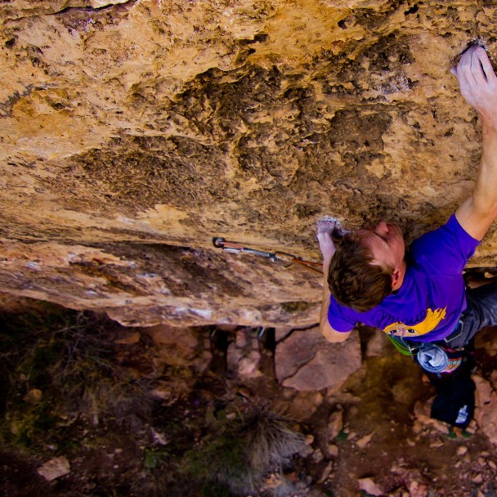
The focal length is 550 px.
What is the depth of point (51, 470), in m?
4.004
